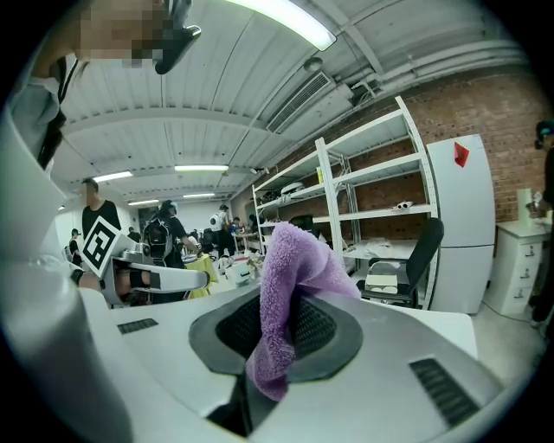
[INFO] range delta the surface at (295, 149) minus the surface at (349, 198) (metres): 0.84
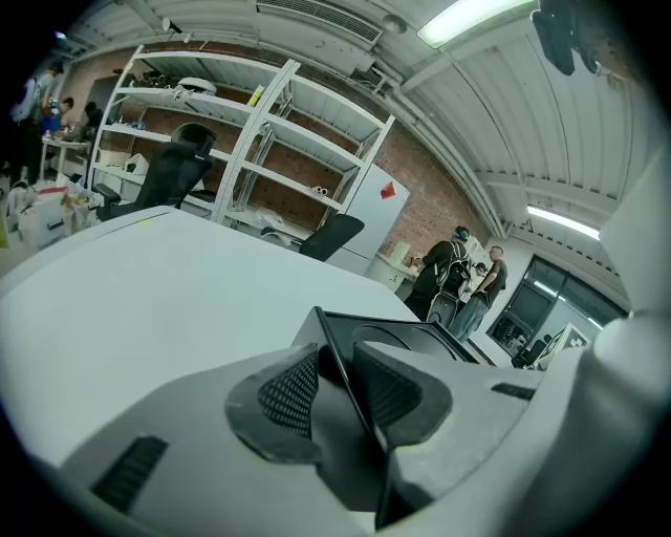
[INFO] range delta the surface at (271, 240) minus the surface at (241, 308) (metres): 1.00
